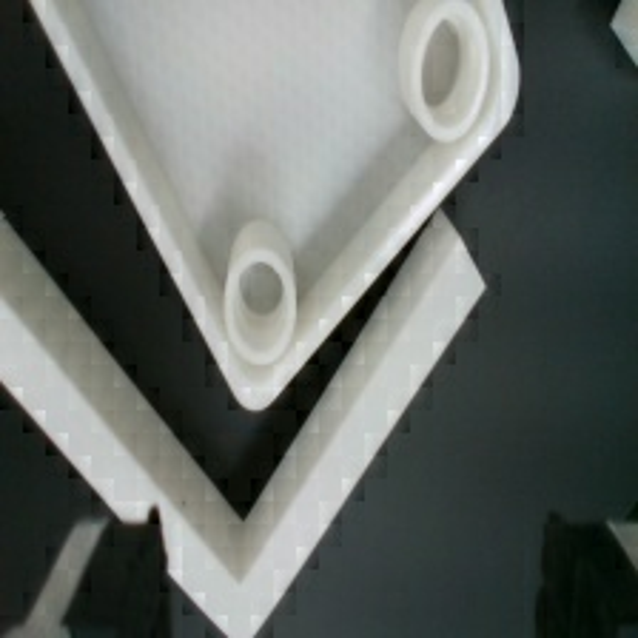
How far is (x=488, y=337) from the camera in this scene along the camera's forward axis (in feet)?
0.833

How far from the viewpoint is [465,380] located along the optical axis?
25.9cm

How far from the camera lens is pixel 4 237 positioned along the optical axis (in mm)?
205

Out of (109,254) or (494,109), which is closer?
(494,109)

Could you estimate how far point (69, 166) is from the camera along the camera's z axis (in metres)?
0.209

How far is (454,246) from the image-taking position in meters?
0.210

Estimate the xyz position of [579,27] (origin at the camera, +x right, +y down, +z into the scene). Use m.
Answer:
(0.125, -0.079, 0.221)

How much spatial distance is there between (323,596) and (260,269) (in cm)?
13.0

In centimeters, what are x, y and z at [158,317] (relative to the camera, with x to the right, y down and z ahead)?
(-8.4, 0.1, 22.9)

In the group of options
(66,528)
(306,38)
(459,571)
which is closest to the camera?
(306,38)

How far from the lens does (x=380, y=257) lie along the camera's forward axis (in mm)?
205

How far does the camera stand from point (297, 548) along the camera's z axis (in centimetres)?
24.0

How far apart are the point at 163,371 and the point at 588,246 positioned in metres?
0.232

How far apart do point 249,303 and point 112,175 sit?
72mm

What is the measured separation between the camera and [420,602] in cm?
29.2

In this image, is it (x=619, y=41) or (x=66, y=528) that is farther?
(x=66, y=528)

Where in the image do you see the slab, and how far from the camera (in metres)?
(200, 143), 0.210 metres

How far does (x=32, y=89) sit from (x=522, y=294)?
0.818ft
